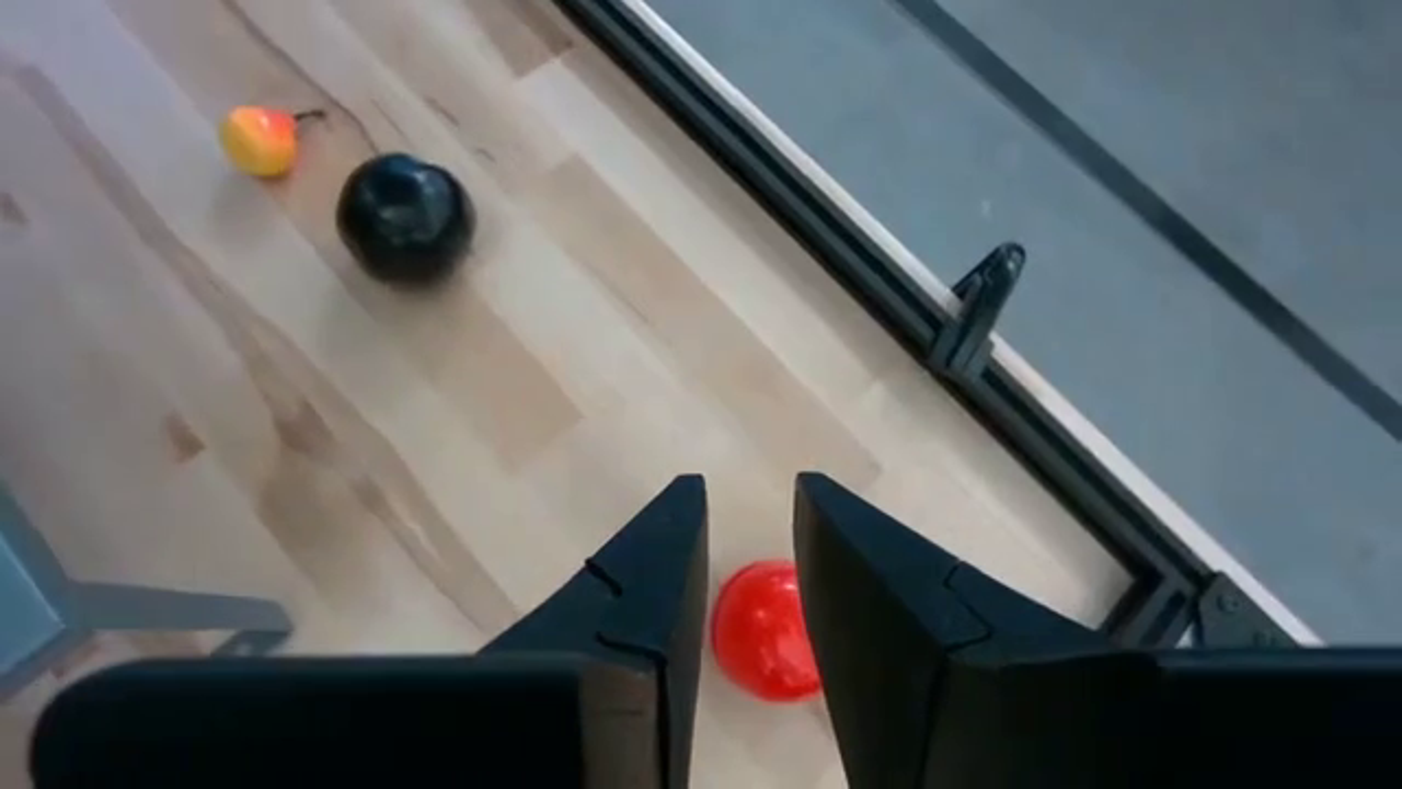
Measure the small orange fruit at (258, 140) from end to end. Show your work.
Actual size: about 3.1 cm
Edge pixels: (258, 108), (258, 176)
Size in the image = 176 - 108 = 68 px
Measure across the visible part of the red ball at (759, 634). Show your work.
Actual size: about 4.9 cm
Edge pixels: (745, 569), (774, 699)
Size in the image = sqrt((774 - 745)^2 + (699 - 569)^2) = 133 px
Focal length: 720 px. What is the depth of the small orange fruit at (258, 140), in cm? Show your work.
Depth = focal length * actual size / size in the image = 720 * 3.1 / 68 = 32.8 cm
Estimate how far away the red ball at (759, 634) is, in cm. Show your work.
Depth = focal length * actual size / size in the image = 720 * 4.9 / 133 = 26.5 cm
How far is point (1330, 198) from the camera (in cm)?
155.7
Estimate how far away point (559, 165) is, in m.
0.368
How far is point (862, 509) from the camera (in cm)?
9.2
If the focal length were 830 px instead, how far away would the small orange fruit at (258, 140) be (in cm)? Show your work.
Depth = focal length * actual size / size in the image = 830 * 3.1 / 68 = 37.8 cm
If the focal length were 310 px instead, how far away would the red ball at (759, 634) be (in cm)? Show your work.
Depth = focal length * actual size / size in the image = 310 * 4.9 / 133 = 11.4 cm
